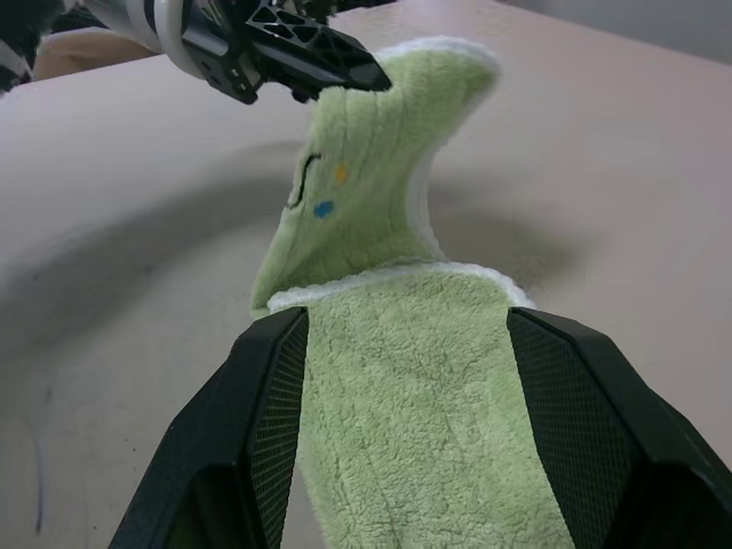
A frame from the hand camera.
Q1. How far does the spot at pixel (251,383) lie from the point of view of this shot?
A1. 0.068 m

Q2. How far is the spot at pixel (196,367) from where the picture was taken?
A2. 0.235 m

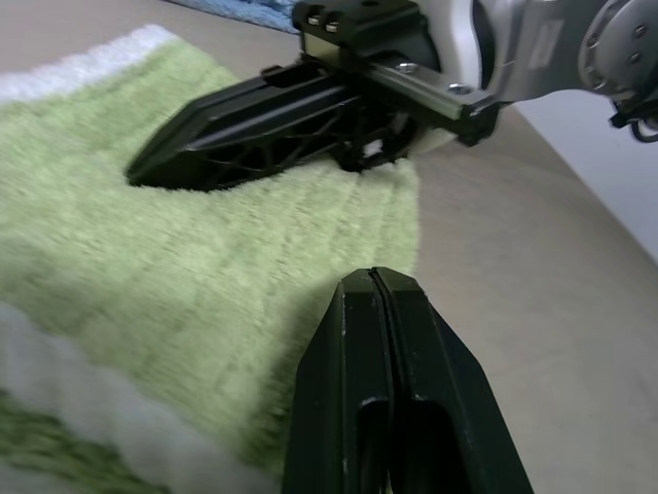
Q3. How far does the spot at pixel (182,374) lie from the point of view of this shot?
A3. 0.076 m

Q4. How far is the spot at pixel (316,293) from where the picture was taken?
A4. 0.102 m

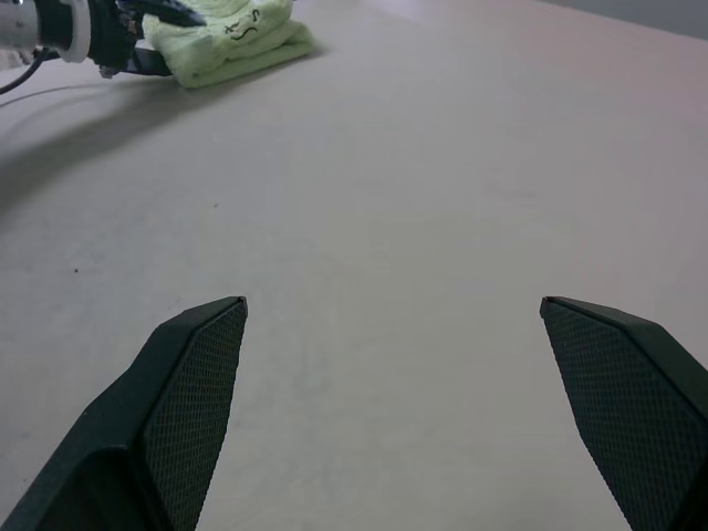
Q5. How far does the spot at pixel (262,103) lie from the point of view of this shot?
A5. 0.408 m

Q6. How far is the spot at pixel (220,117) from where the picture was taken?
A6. 0.391 m

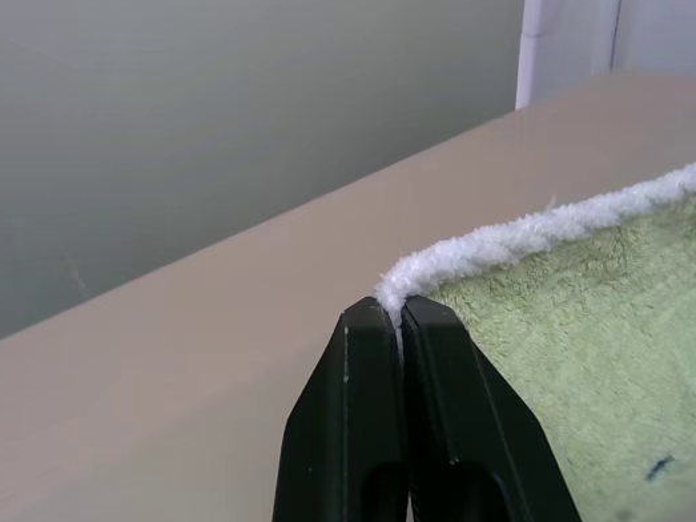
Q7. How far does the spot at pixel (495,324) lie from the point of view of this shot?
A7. 0.107 m

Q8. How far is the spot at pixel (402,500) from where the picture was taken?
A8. 0.062 m

